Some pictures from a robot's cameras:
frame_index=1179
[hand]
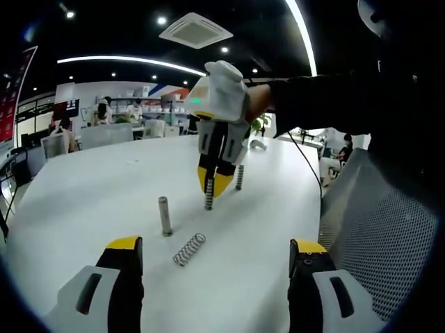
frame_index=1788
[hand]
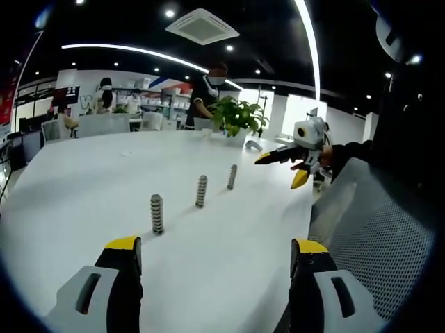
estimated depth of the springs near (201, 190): 0.24 meters
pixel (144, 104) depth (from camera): 3.72 meters
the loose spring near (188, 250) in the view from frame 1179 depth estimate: 0.16 meters
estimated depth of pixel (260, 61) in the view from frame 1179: 3.01 meters
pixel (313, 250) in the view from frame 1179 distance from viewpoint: 0.08 meters
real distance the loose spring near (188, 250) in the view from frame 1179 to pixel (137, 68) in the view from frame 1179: 5.11 meters
